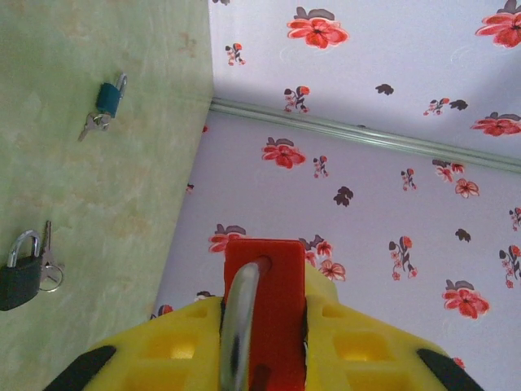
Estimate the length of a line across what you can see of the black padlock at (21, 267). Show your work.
Real size ≈ 4.8 cm
Edges: (21, 234), (21, 305)
Size in pixels = 305 − 234 = 71 px
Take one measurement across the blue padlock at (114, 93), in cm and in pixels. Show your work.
Real size ≈ 2.2 cm
Edges: (101, 88), (122, 97)
Size in pixels = √((122 − 101)² + (97 − 88)²) = 23 px
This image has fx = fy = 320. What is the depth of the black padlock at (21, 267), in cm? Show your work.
Distance = focal length × real size / size in pixels = 320 × 4.8 / 71 = 21.6 cm
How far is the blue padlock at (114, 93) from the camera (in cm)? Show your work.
Distance = focal length × real size / size in pixels = 320 × 2.2 / 23 = 30.6 cm
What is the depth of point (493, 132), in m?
0.800
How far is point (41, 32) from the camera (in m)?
0.203
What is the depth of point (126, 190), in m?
0.391
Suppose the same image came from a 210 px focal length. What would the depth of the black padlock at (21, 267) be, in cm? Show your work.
Distance = focal length × real size / size in pixels = 210 × 4.8 / 71 = 14.2 cm
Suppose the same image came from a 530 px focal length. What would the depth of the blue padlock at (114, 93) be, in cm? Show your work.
Distance = focal length × real size / size in pixels = 530 × 2.2 / 23 = 50.7 cm
